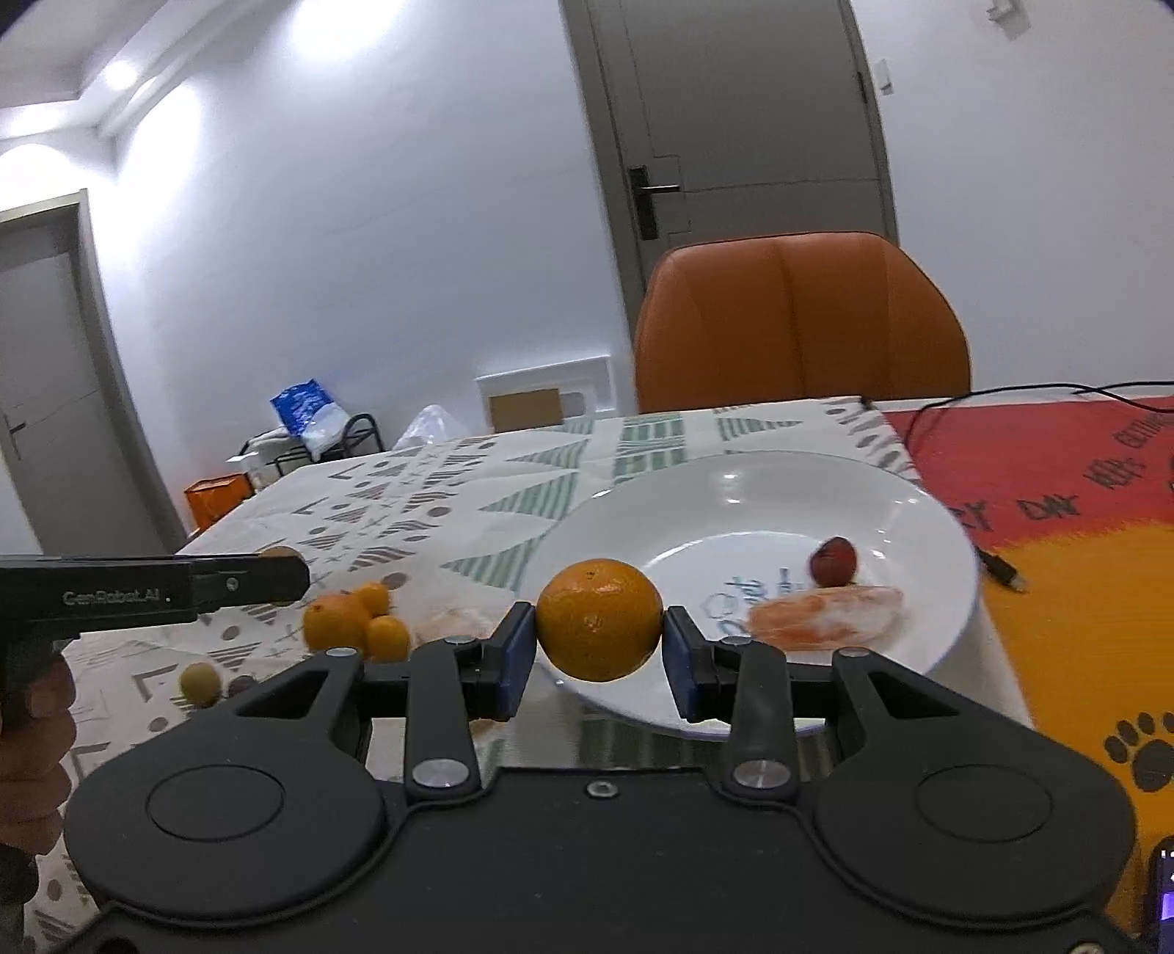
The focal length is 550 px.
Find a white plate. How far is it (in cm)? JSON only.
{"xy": [727, 531], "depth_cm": 30.5}
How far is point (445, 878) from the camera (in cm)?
4.0
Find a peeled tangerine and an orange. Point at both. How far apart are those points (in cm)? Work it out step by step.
Peeled tangerine: at (837, 617), depth ≈ 20.6 cm
Orange: at (601, 607), depth ≈ 12.0 cm
Offset in the image plane ≈ 10.0 cm
Depth offset = 20.6 - 12.0 = 8.6 cm
Straight-line distance = sqrt(offset in the image plane^2 + depth offset^2) = sqrt(10.0^2 + 8.6^2) = 13.2 cm
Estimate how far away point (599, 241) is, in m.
1.58
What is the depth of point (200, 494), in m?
2.11
